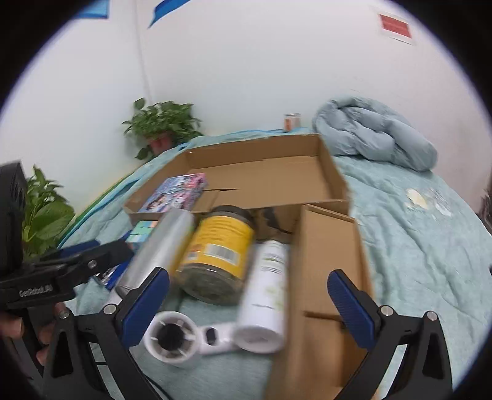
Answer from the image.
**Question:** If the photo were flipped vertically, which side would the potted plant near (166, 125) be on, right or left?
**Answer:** left

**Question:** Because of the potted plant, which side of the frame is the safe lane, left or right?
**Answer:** right

